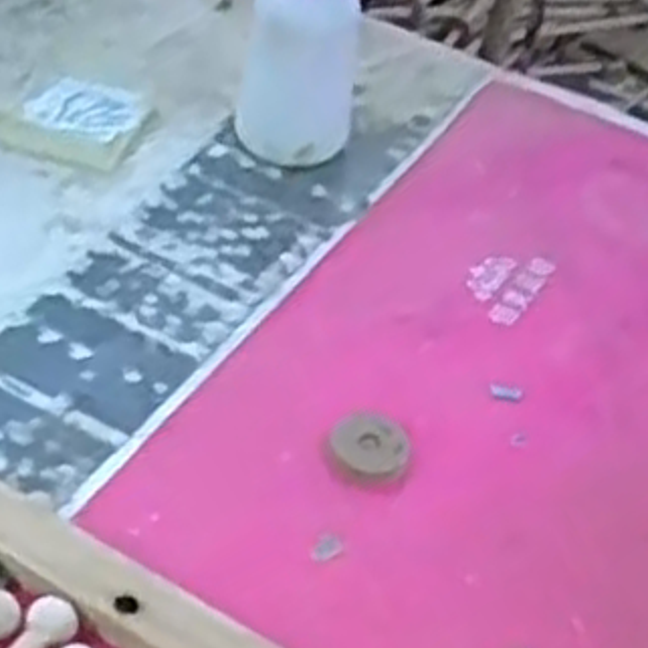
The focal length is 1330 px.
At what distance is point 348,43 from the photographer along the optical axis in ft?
2.337

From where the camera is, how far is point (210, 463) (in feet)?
1.879

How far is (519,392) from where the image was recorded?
2.069 ft

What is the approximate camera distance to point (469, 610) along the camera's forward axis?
1.751 feet

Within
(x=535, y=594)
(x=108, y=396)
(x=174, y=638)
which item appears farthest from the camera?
(x=108, y=396)

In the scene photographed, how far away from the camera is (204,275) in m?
0.664

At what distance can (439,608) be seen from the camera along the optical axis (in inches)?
21.00

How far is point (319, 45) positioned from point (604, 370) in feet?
0.728

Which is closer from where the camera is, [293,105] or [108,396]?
[108,396]

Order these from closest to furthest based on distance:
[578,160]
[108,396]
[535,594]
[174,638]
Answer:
[174,638] → [535,594] → [108,396] → [578,160]

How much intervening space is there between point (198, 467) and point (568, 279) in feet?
0.758

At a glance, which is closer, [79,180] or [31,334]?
[31,334]

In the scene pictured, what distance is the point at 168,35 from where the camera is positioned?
0.829 meters

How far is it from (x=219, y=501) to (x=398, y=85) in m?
0.335

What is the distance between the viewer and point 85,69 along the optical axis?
30.64 inches

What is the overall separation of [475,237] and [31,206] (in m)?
0.232

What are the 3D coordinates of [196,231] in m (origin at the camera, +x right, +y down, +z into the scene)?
(-0.065, -0.048, 0.688)

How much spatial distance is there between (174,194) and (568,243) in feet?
0.682

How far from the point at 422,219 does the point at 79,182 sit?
0.597 feet

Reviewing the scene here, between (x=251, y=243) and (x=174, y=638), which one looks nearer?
(x=174, y=638)

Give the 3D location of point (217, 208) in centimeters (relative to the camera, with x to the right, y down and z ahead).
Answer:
(-5.6, -6.0, 70.3)

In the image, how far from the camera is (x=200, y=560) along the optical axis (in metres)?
0.542

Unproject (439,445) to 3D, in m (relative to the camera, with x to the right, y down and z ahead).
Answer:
(0.052, 0.054, 0.599)
